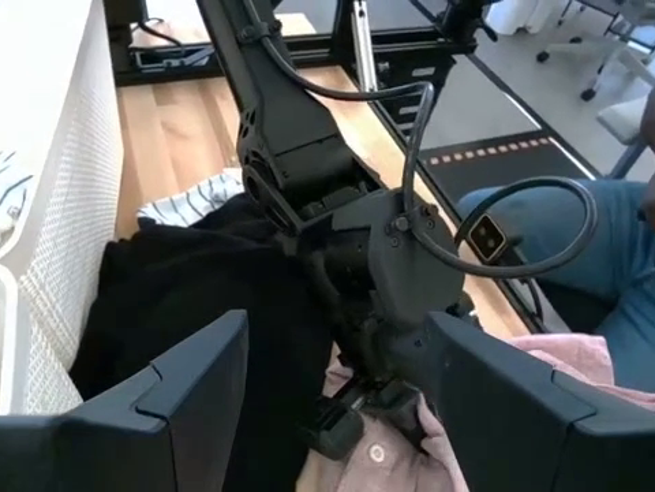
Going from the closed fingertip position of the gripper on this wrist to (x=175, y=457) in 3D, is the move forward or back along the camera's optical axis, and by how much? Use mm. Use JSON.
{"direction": "back", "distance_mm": 53}

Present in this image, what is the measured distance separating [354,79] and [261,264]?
0.475 m

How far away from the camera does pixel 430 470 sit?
312 millimetres

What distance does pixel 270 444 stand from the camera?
344mm

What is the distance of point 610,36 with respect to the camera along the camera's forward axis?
2.664m

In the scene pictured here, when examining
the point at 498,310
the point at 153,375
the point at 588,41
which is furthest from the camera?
the point at 588,41

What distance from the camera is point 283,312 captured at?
37.1 cm

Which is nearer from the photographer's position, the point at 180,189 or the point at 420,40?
the point at 180,189

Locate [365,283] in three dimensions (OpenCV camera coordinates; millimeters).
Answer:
(22, 23, 271)

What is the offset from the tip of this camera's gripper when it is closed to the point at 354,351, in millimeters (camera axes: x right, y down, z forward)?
(17, 59, 221)

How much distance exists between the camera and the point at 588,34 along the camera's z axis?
8.961 ft

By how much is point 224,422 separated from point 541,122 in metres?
2.497

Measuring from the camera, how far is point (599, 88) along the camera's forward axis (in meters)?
2.517

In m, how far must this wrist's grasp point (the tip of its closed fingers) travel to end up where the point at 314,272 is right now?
0.208

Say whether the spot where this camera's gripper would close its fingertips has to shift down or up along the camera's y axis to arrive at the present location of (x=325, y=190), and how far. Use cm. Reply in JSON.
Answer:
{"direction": "up", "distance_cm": 5.9}

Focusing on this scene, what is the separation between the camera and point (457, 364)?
8.6 cm

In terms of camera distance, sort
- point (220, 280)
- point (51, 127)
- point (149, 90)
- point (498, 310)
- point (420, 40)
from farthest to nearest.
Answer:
1. point (420, 40)
2. point (149, 90)
3. point (498, 310)
4. point (220, 280)
5. point (51, 127)

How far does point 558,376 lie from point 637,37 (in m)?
3.263

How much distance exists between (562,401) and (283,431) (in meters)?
0.324

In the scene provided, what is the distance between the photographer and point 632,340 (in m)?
0.811

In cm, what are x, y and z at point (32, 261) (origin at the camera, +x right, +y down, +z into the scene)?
(-15.3, 0.8, 21.7)

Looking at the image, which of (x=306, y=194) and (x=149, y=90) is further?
(x=149, y=90)

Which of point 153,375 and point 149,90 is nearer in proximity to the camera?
point 153,375

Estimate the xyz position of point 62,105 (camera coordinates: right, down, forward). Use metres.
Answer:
(-0.171, -0.090, 0.271)

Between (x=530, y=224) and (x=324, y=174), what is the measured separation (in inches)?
30.32

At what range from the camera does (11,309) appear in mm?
170

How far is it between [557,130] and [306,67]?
1.876m
